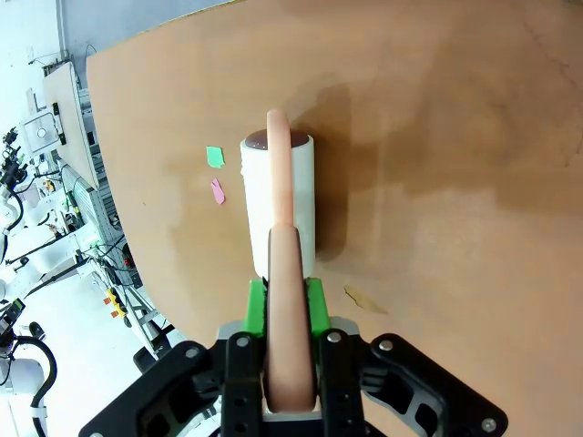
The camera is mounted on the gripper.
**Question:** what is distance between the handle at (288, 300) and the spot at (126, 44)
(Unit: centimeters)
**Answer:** It's about 39.5 centimeters.

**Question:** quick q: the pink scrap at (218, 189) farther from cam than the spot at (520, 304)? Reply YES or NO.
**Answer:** YES

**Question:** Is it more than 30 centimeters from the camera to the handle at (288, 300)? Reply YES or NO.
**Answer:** NO

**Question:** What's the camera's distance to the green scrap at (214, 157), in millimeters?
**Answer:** I'd estimate 302 millimeters.

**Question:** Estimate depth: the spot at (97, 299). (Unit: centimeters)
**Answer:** Its depth is about 364.3 centimeters.

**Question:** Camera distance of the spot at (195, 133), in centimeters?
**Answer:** The spot at (195, 133) sits about 30.8 centimeters away.

